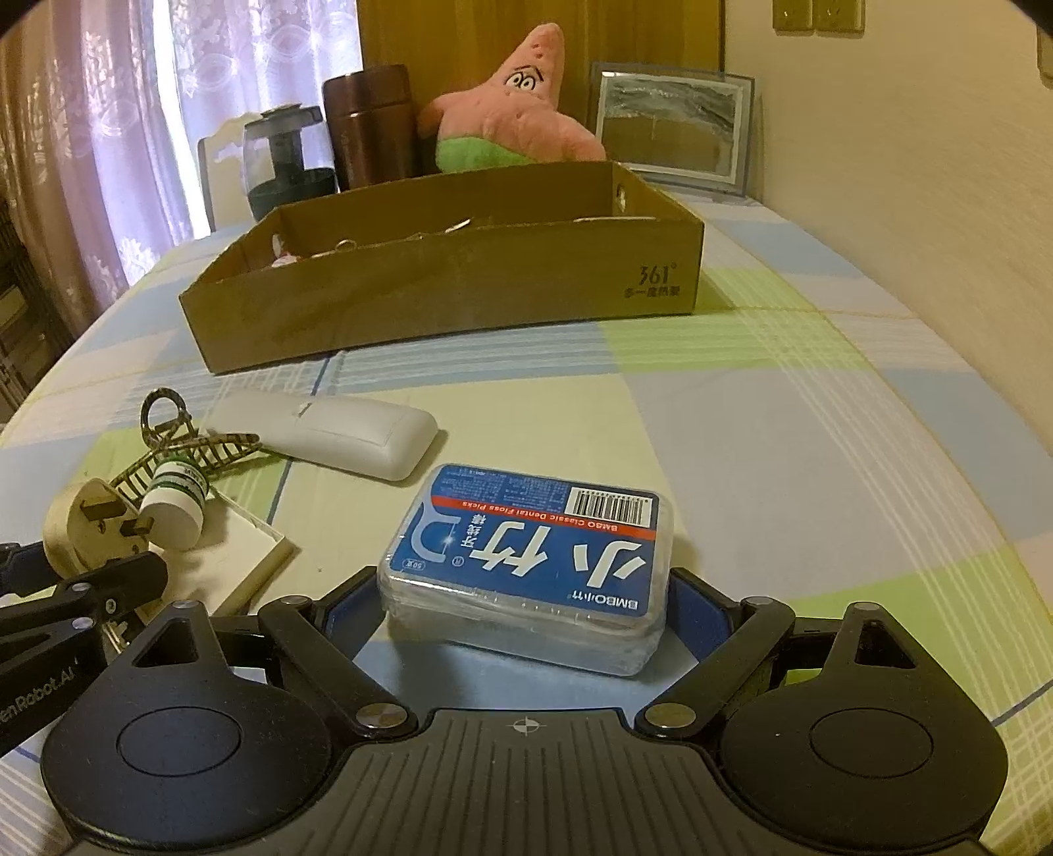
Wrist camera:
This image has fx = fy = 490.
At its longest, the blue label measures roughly 6.7 cm.
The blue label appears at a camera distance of 12.7 cm.
